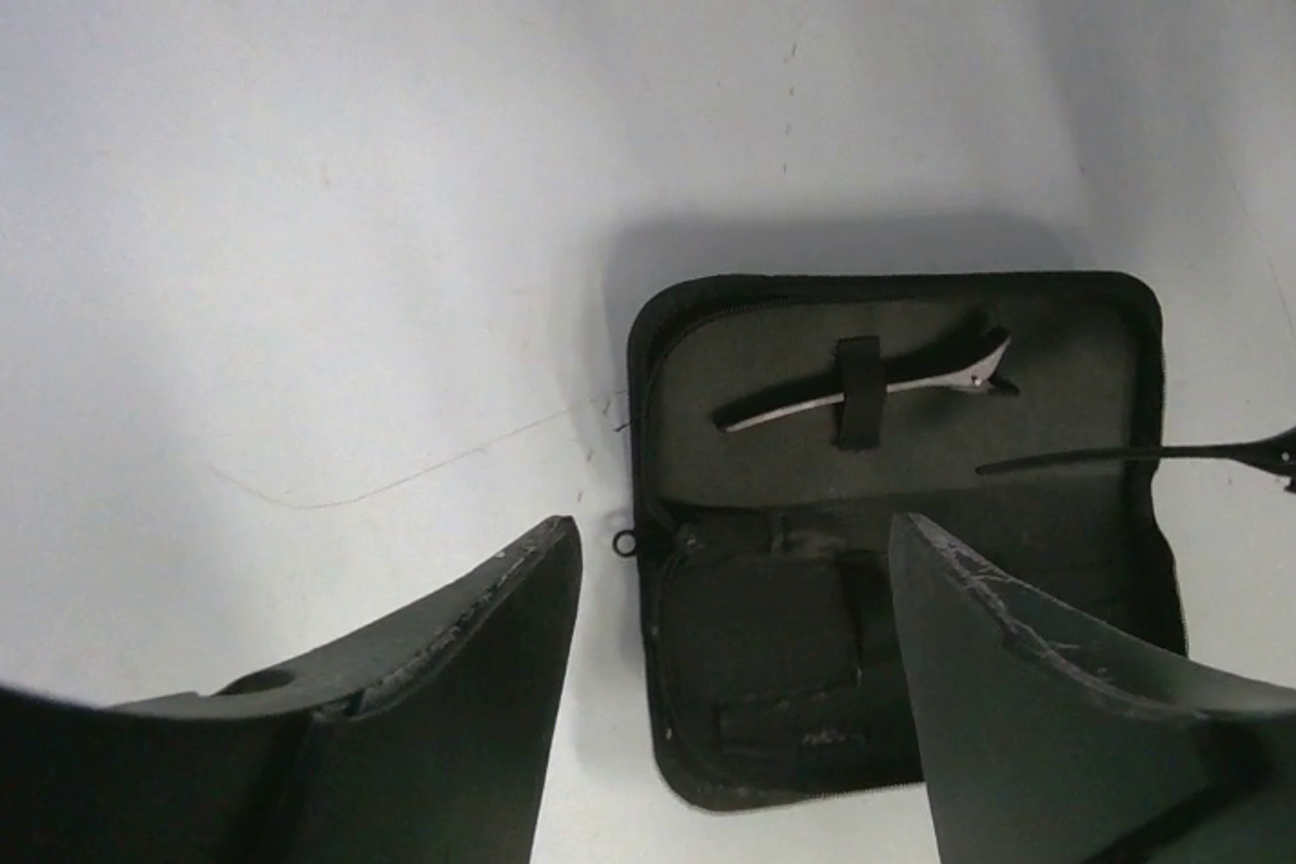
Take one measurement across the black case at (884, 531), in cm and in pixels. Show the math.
True size ~ 21.4 cm
Opposite edges: (635, 550), (1151, 511)
Apparent size = sqrt((1151 - 635)**2 + (550 - 511)**2) = 517 px
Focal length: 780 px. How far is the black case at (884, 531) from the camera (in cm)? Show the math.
Depth = focal length * true size / apparent size = 780 * 21.4 / 517 = 32.3 cm
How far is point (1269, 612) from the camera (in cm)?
35.1
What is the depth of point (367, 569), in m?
0.279
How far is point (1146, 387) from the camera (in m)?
0.317
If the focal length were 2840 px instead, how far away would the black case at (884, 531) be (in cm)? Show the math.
Depth = focal length * true size / apparent size = 2840 * 21.4 / 517 = 117.6 cm
